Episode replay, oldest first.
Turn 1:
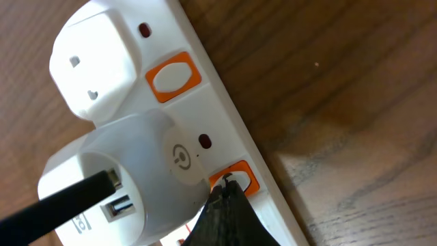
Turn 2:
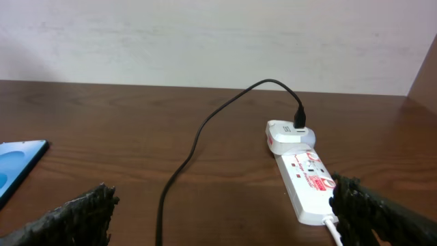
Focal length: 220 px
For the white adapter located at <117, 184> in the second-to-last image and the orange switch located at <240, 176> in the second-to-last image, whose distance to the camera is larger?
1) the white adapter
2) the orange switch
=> 2) the orange switch
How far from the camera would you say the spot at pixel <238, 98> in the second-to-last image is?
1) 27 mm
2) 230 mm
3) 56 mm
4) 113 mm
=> 4) 113 mm
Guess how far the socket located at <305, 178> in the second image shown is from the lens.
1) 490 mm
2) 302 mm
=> 2) 302 mm
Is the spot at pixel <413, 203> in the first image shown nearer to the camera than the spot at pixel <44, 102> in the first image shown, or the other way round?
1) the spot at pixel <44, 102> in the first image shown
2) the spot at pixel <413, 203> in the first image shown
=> 2) the spot at pixel <413, 203> in the first image shown
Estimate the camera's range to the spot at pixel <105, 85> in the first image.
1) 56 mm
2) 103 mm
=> 2) 103 mm
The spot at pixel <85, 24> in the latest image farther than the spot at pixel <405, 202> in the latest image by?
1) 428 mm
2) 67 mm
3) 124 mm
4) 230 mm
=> 4) 230 mm
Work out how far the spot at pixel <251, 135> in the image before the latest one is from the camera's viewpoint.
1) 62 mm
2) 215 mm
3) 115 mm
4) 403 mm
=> 3) 115 mm
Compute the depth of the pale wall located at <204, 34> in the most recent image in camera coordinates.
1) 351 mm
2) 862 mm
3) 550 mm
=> 3) 550 mm
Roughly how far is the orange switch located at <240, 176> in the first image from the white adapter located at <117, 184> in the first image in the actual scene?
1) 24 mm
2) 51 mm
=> 2) 51 mm
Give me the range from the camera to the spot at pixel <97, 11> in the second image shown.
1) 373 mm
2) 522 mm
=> 2) 522 mm
